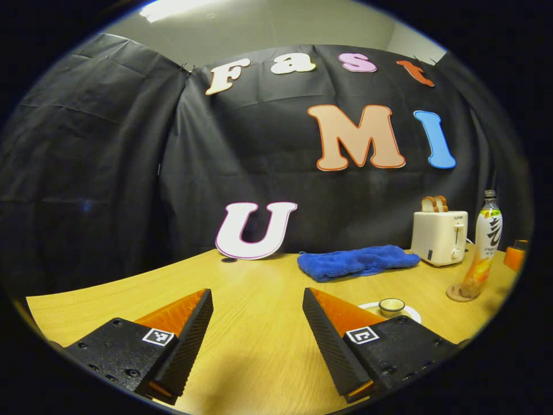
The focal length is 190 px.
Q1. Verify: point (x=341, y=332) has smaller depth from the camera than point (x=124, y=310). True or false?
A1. true

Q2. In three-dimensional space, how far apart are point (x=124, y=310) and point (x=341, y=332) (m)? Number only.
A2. 0.314

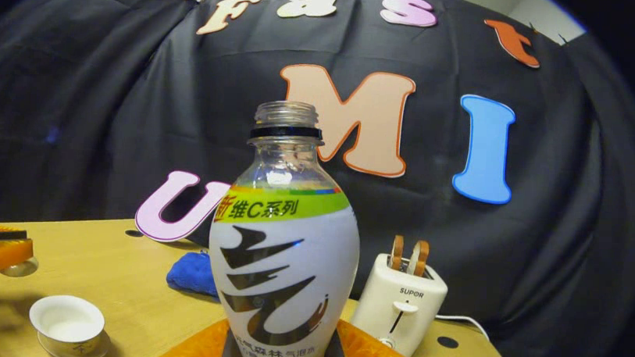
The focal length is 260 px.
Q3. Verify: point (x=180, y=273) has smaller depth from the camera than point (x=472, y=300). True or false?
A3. true

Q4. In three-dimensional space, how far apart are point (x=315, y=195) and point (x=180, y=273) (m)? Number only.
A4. 0.461

